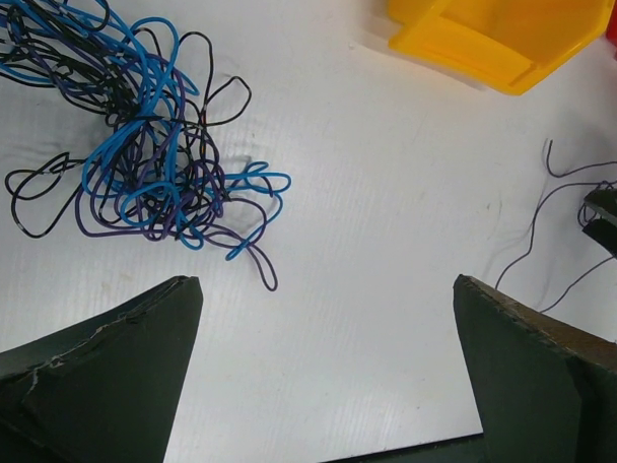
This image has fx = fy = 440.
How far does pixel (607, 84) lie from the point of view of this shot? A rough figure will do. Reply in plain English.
Pixel (607, 84) has a depth from the camera of 0.40 meters.
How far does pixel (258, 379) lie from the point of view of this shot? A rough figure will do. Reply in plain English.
Pixel (258, 379) has a depth from the camera of 0.30 meters.
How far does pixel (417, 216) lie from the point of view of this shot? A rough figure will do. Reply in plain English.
Pixel (417, 216) has a depth from the camera of 0.33 meters.
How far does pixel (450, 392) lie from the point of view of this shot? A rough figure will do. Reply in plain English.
Pixel (450, 392) has a depth from the camera of 0.41 meters.
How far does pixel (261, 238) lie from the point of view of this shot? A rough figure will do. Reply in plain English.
Pixel (261, 238) has a depth from the camera of 0.27 meters.
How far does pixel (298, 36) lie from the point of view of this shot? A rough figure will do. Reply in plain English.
Pixel (298, 36) has a depth from the camera of 0.25 meters.
